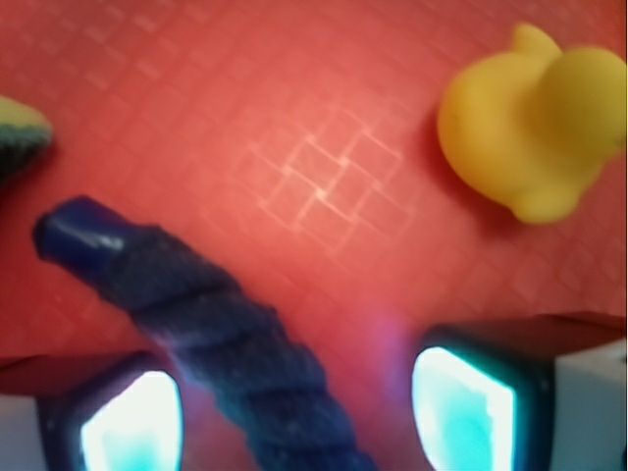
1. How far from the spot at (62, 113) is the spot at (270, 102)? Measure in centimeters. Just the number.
5.8
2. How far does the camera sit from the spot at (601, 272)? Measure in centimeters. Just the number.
8.6
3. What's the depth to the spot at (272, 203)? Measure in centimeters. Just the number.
8.5
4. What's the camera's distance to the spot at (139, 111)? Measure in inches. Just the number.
3.4
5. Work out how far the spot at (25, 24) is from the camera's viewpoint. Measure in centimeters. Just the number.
8.6
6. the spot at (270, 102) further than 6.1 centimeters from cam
Yes
